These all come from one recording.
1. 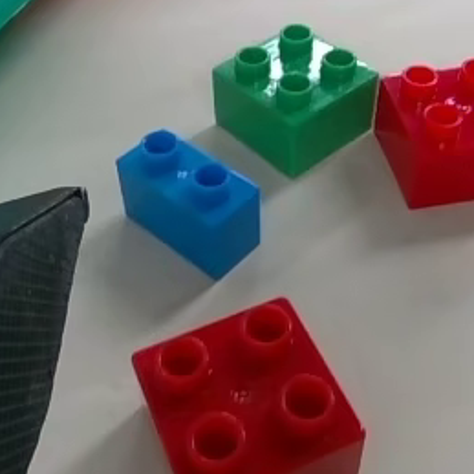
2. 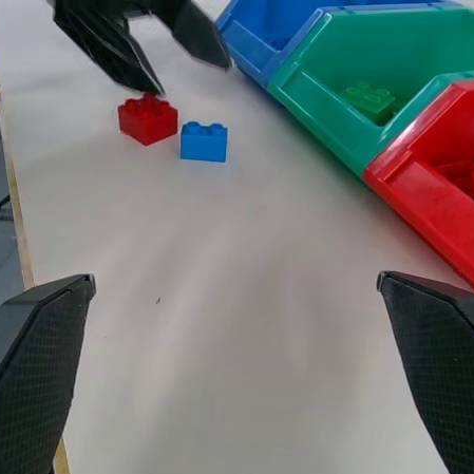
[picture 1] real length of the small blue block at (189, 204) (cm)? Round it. About 4 cm
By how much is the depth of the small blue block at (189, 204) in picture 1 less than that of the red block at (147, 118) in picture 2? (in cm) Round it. 13 cm
